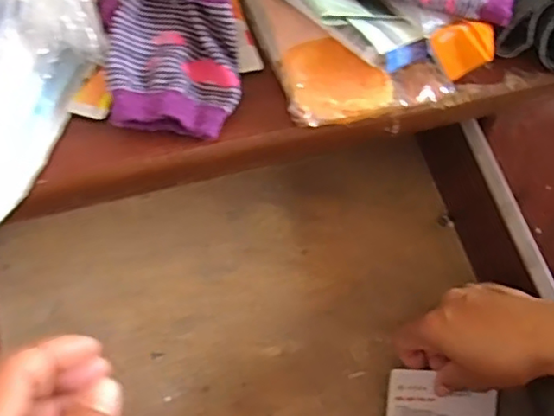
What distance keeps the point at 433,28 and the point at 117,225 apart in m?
0.301

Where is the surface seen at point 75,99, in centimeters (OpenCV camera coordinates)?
(-12.1, -6.6, 37.7)

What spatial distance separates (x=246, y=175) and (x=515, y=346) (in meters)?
0.264

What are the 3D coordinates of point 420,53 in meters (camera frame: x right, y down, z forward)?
(0.092, -0.099, 0.372)

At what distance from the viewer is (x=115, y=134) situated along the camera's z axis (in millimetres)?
366

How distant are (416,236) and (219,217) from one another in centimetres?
16.9

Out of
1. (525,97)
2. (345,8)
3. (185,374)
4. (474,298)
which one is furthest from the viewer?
(525,97)

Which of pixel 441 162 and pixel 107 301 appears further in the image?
pixel 441 162

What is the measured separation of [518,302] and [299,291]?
0.181m

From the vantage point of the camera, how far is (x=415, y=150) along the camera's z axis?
52.9 centimetres

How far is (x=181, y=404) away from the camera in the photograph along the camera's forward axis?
466mm

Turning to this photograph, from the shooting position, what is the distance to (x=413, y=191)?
522mm

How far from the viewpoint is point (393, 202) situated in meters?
0.519

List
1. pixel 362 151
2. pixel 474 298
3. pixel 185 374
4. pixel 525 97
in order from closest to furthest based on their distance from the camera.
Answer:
pixel 474 298
pixel 185 374
pixel 362 151
pixel 525 97

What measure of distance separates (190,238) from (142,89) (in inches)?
7.00

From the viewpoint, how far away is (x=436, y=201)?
0.522m

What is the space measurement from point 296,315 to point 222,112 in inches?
7.93

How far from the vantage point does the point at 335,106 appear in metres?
0.362

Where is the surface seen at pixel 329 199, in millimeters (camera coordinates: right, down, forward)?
(46, -8, 520)

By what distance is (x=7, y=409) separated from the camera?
0.262 m

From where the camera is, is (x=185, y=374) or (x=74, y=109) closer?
(x=74, y=109)

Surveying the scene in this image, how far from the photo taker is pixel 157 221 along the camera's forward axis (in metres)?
0.520

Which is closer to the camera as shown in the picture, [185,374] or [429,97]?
[429,97]
